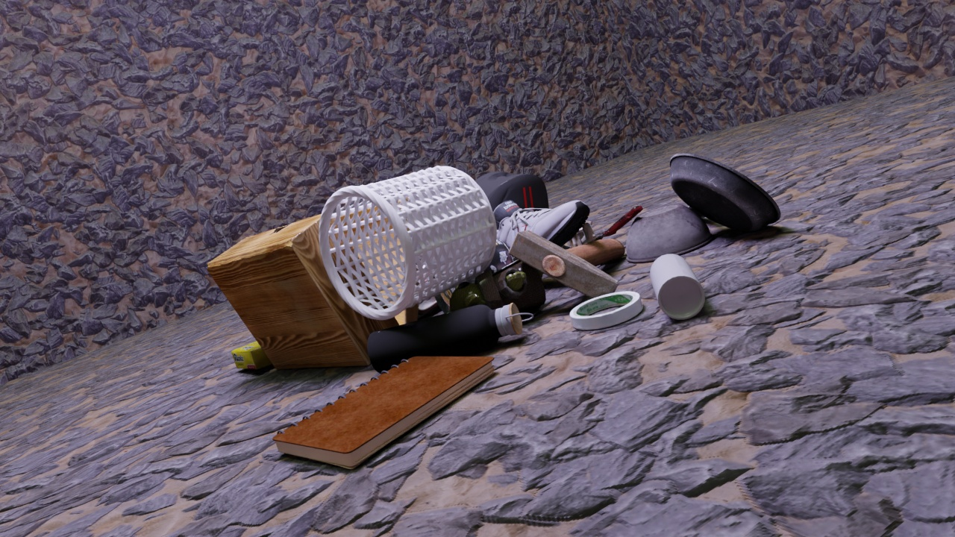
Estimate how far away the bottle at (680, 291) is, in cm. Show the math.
Edges: (657, 258), (694, 316)
Physical span across the view ≈ 8.8 cm
Apparent span = √((694 − 657)² + (316 − 258)²) = 69 px
Focal length ≈ 680 px
Distance = focal length × physical span ÷ apparent span = 680 × 8.8 ÷ 69 = 86.7 cm
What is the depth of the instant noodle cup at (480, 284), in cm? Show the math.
Edges: (442, 311), (508, 246)
Physical span across the view ≈ 16.0 cm
Apparent span = √((508 − 442)² + (311 − 246)²) = 93 px
Distance = focal length × physical span ÷ apparent span = 680 × 16.0 ÷ 93 = 117.0 cm
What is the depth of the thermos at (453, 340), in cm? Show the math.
Edges: (368, 358), (521, 319)
Physical span across the view ≈ 21.4 cm
Apparent span = √((521 − 368)² + (358 − 319)²) = 158 px
Distance = focal length × physical span ÷ apparent span = 680 × 21.4 ÷ 158 = 92.1 cm
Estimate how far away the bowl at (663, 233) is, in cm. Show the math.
Edges: (625, 247), (708, 227)
Physical span across the view ≈ 14.3 cm
Apparent span = √((708 − 625)² + (247 − 227)²) = 85 px
Distance = focal length × physical span ÷ apparent span = 680 × 14.3 ÷ 85 = 114.4 cm
